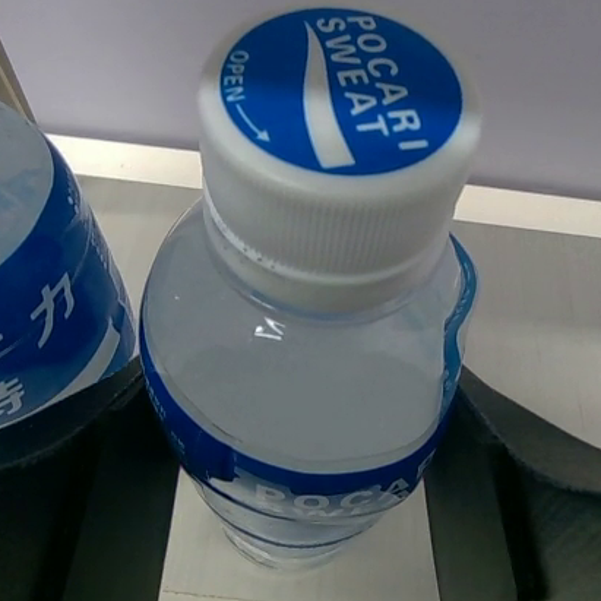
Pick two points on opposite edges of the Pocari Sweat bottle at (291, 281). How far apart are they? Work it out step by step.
True size ≈ 5.1 cm
Endpoints: (160, 249), (463, 325)
Size in the image = √((463 − 160)² + (325 − 249)²) = 312 px
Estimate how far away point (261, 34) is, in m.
0.07
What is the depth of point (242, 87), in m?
0.06
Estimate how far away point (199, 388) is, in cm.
8.5
